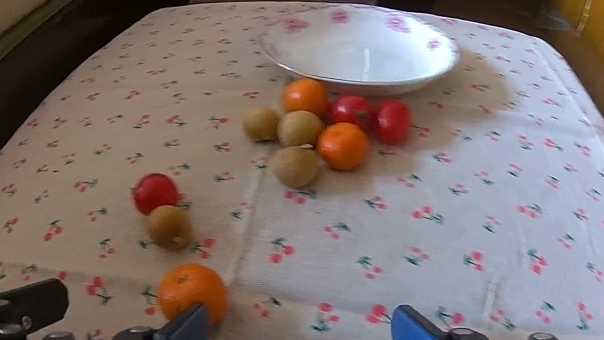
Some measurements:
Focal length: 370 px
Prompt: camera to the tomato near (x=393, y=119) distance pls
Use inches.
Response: 9.8 inches

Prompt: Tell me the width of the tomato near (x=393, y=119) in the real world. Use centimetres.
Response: 2.5 centimetres

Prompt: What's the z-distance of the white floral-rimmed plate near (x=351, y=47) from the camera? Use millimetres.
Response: 343 millimetres

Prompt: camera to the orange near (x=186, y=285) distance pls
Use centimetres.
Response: 16.6 centimetres

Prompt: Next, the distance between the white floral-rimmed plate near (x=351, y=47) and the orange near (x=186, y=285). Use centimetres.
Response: 29.2 centimetres

